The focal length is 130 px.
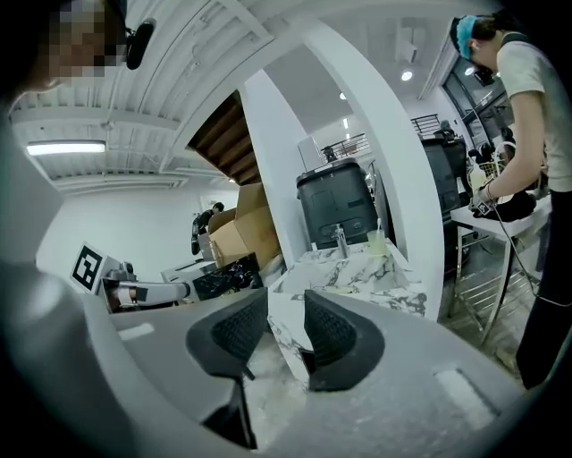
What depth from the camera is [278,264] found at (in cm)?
130.3

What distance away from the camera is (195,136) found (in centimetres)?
175.1

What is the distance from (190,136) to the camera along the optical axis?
1.508 meters

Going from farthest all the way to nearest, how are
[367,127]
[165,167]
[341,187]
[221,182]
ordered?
[221,182] → [165,167] → [341,187] → [367,127]

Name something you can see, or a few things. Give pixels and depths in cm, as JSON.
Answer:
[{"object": "cup", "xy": [378, 241], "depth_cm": 51.3}]

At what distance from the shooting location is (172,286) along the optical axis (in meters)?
0.156

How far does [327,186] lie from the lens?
3.046ft

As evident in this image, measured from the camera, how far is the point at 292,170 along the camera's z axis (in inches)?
58.79

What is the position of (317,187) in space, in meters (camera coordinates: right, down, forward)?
(0.229, -0.291, 0.959)

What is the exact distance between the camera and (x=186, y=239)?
2.647m

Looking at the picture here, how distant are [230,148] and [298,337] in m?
2.603

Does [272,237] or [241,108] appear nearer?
[272,237]

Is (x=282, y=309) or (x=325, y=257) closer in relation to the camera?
(x=282, y=309)

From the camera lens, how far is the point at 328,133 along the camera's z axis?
15.178ft

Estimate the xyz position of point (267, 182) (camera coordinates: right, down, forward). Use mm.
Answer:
(-154, -360, 1069)

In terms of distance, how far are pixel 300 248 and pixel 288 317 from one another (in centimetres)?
87.2

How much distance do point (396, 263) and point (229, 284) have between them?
2.709ft

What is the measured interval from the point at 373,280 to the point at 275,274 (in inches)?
38.44
